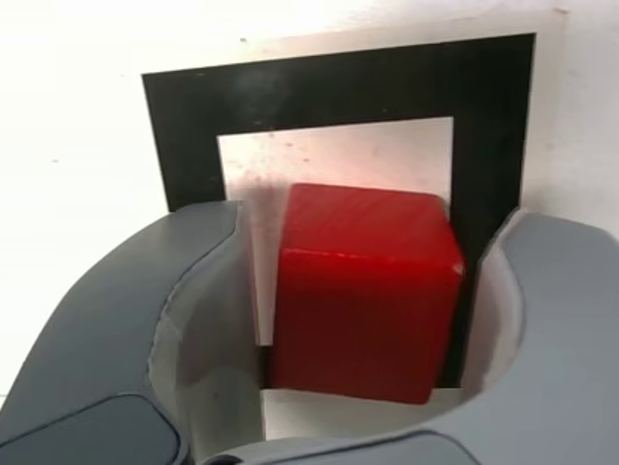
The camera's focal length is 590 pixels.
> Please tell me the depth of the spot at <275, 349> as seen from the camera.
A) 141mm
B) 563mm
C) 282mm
A) 141mm
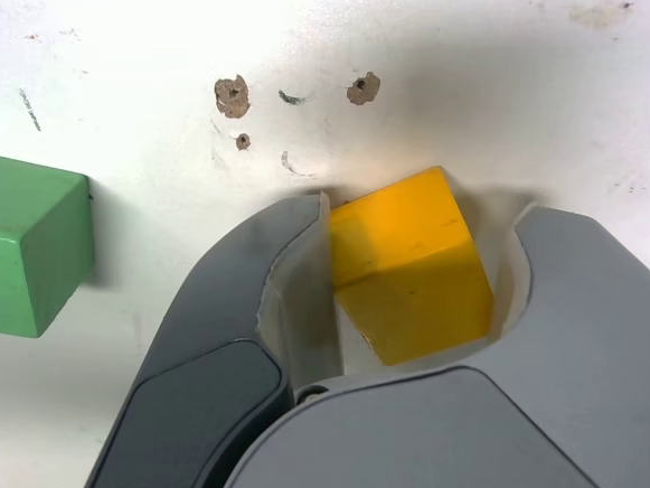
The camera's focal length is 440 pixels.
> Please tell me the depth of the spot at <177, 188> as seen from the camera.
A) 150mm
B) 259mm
A) 150mm
